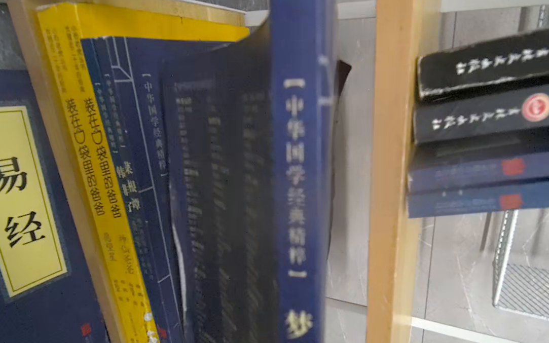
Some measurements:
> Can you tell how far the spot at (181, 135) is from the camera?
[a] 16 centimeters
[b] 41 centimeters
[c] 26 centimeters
[a] 16 centimeters
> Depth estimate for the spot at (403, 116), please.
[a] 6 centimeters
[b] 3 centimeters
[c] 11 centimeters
[c] 11 centimeters
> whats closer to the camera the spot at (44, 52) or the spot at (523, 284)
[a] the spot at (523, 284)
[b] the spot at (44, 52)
[b] the spot at (44, 52)
